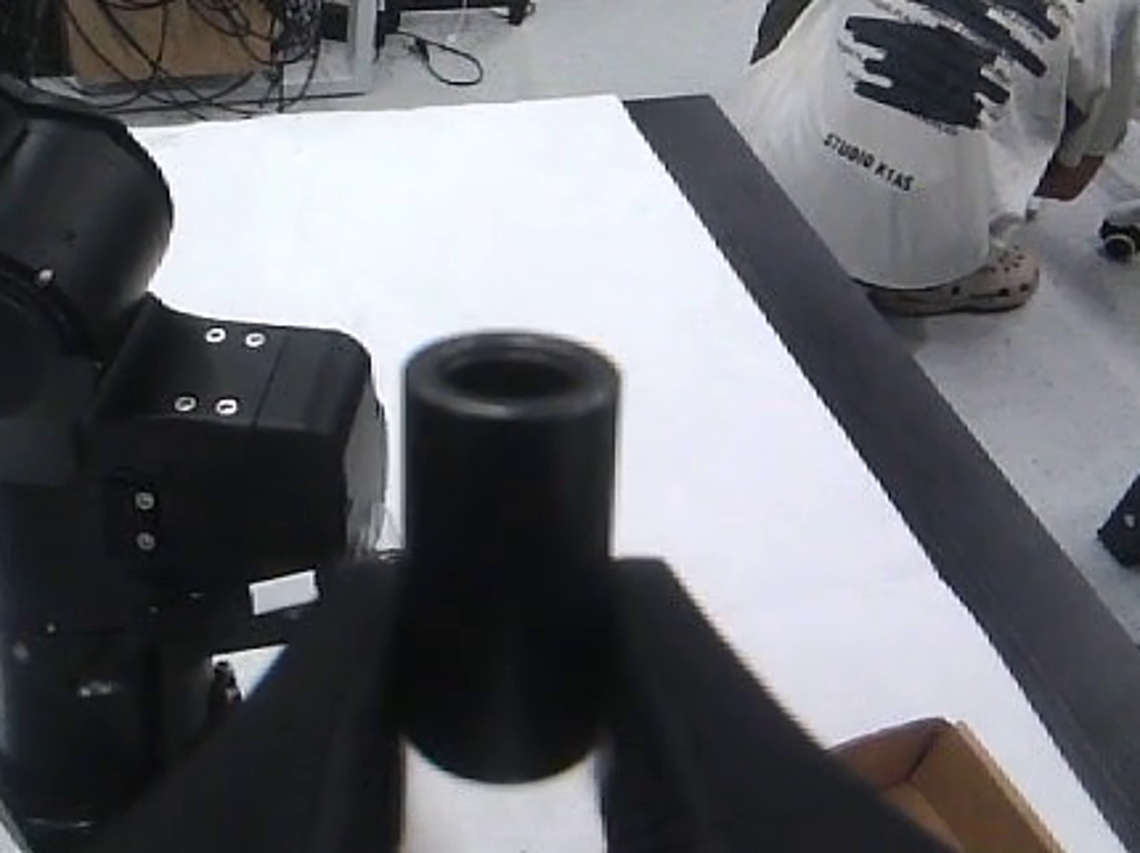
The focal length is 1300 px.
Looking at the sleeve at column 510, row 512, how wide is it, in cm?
Around 1.7 cm across.
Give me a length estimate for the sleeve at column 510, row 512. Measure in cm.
3.7 cm.
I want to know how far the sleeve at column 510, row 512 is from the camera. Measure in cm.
Around 10.1 cm.
